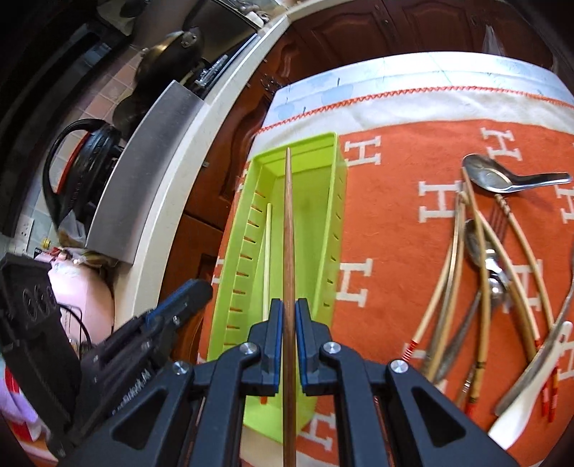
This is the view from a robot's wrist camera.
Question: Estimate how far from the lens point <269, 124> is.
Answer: It's 36.2 cm away.

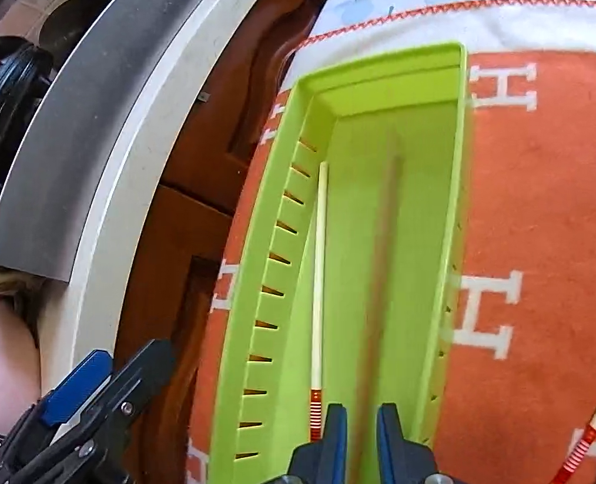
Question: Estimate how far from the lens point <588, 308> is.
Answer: It's 12.5 cm away.

